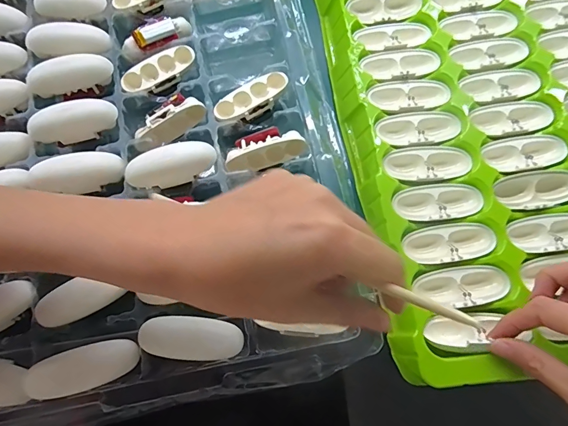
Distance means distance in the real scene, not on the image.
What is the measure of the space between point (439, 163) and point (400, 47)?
107 mm

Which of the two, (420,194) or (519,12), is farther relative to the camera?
(519,12)

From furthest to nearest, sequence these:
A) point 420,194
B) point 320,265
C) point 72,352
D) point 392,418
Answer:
point 392,418
point 420,194
point 72,352
point 320,265

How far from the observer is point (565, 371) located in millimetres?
220

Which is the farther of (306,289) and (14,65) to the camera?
(14,65)

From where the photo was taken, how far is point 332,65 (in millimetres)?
349

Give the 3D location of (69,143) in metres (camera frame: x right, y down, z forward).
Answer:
(-0.174, -0.056, 0.302)

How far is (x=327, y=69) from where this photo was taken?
0.347m

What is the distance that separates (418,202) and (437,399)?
113.0 centimetres

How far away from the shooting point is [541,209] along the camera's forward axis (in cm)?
29.7

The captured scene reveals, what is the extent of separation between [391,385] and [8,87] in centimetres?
131.4

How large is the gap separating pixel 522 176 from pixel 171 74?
0.290 metres

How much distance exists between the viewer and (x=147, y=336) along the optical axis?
0.243 metres

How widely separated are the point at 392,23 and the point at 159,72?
0.685 feet

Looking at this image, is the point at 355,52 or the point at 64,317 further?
the point at 355,52

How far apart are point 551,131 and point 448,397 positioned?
1.106m

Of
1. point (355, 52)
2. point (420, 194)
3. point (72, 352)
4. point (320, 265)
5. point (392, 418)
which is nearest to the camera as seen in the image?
point (320, 265)

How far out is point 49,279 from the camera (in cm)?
25.8

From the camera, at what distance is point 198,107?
305 mm

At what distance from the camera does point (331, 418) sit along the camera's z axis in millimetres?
532

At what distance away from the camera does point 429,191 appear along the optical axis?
295 millimetres

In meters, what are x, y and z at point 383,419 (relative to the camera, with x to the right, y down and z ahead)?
(0.310, 0.647, 1.222)

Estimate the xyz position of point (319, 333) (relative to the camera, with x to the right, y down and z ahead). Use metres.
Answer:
(0.023, 0.080, 0.258)
